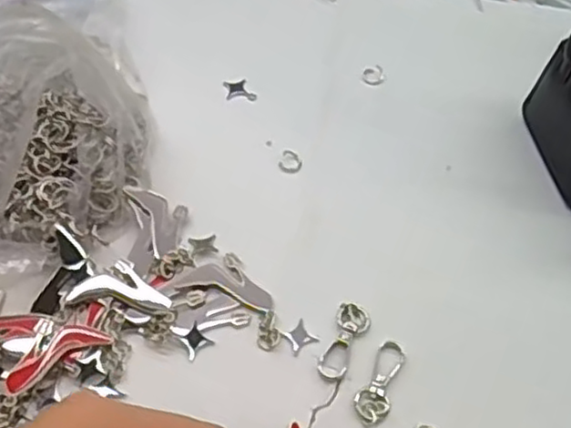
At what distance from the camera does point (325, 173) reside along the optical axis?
39.2cm

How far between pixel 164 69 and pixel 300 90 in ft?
0.27

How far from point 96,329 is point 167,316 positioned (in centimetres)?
3.2

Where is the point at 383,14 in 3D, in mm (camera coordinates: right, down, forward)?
(68, -138, 474)

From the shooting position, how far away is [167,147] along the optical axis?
0.39 meters

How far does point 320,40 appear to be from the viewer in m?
0.46

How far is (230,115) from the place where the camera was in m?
0.41

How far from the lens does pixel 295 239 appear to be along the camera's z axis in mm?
364

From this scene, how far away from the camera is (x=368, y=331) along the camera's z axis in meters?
0.33

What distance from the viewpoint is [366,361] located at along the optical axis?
0.32 meters

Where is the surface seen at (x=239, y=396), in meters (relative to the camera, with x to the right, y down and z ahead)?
(-0.020, 0.082, 0.312)

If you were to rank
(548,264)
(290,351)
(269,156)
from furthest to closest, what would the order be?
1. (269,156)
2. (548,264)
3. (290,351)

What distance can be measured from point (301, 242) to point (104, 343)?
0.11 meters

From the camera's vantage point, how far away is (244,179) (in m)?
0.38

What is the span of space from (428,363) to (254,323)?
85mm

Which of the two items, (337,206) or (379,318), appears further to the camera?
(337,206)

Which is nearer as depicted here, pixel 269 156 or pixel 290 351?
pixel 290 351

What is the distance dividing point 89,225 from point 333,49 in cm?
20.0

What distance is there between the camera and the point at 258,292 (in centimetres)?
33.9

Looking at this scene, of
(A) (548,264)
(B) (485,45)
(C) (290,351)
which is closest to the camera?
(C) (290,351)

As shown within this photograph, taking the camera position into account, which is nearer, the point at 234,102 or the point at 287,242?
the point at 287,242

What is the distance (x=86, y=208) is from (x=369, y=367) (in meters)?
0.16

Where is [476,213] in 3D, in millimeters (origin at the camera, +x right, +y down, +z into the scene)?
(107, 0, 380)
